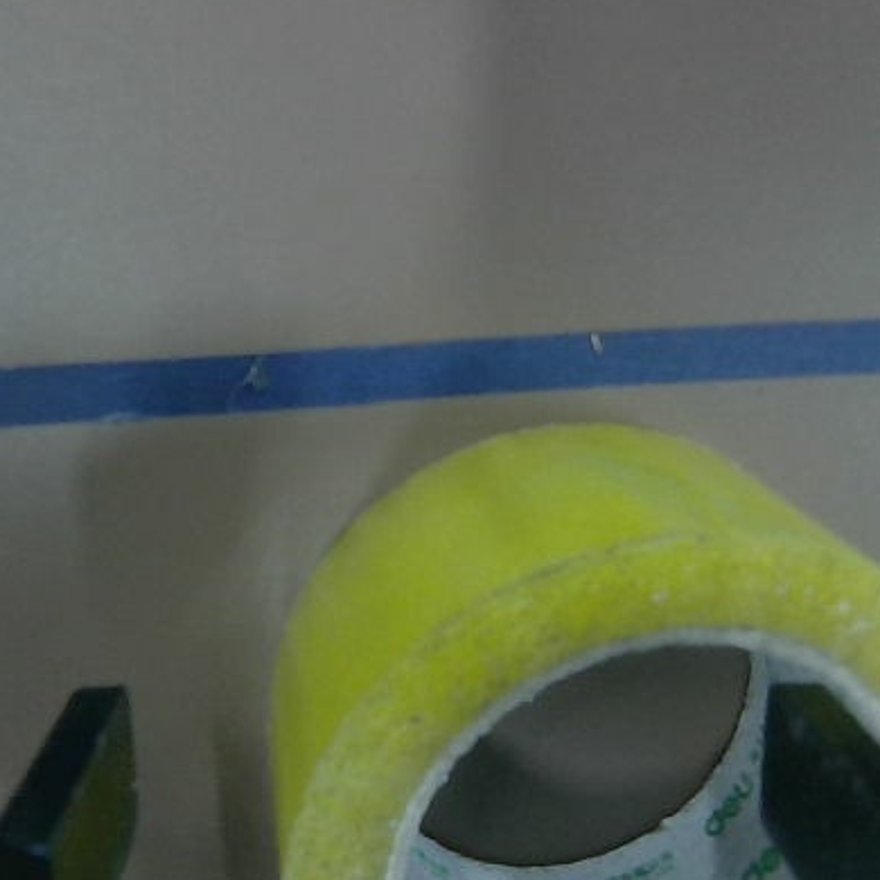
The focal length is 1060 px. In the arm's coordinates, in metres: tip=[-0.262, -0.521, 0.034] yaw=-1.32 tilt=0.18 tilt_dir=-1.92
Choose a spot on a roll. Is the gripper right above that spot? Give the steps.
Roll: at (544, 553)
Spot straight below the gripper: (446, 710)
Gap right in the picture: about 0.012 m
Gap up in the picture: about 0.028 m
Picture right, in the arm's axes = (cos(yaw), sin(yaw)) = (cos(-1.32), sin(-1.32)) = (0.248, -0.969)
Picture up, in the arm's axes = (-sin(yaw), cos(yaw)) = (0.969, 0.248)
Move = gap right * picture right + gap up * picture up = 0.012 * (0.248, -0.969) + 0.028 * (0.969, 0.248) = (0.030, -0.005) m
New position = tip + move = (-0.262, -0.521) + (0.030, -0.005) = (-0.232, -0.526) m
Distance to move = sqrt(0.030^2 + (-0.005)^2) = 0.030 m
Lined up (within 0.02 m)? 0.030 >= 0.02, so no
